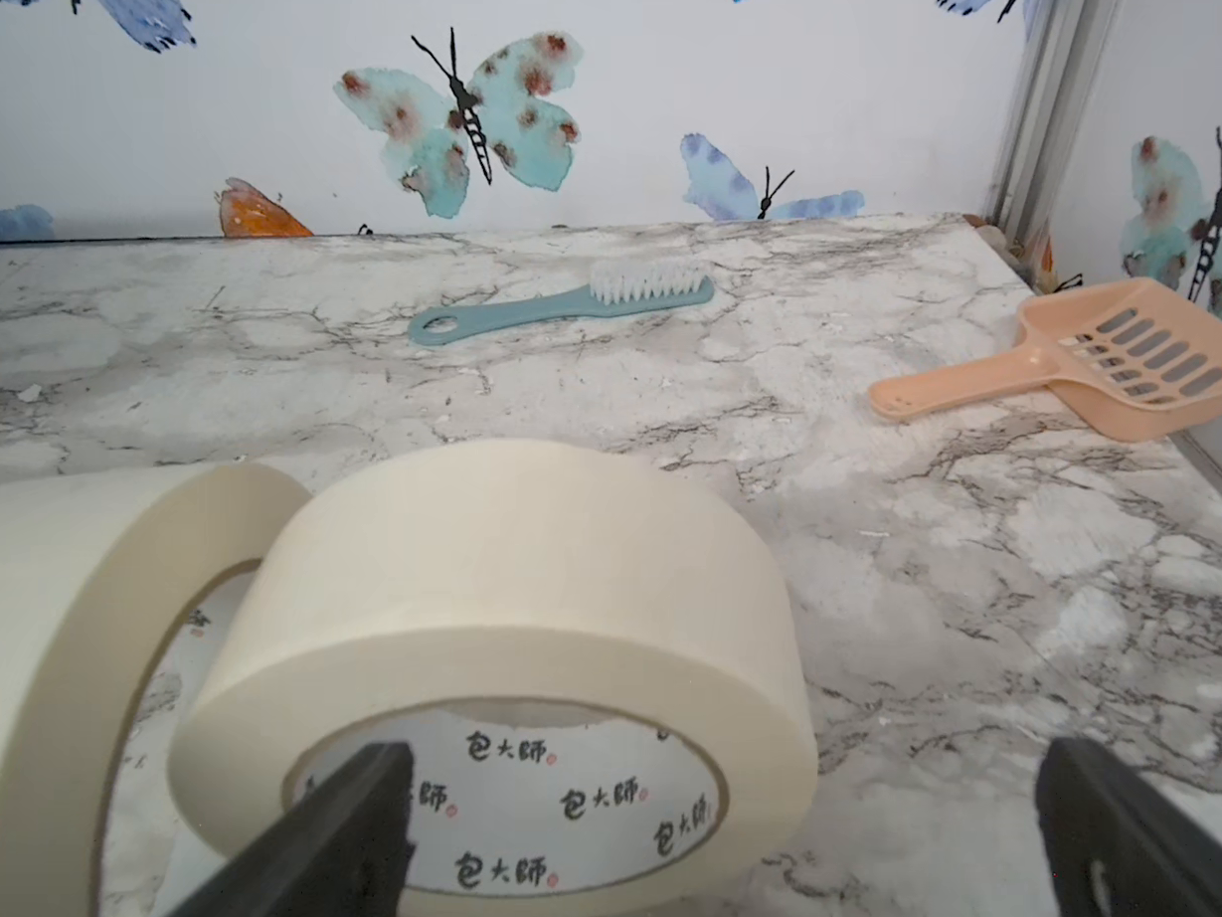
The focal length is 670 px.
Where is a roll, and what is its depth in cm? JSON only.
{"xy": [517, 606], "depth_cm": 8.9}
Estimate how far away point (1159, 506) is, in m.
0.269
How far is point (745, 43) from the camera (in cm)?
42.7
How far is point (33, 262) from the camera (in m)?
0.395
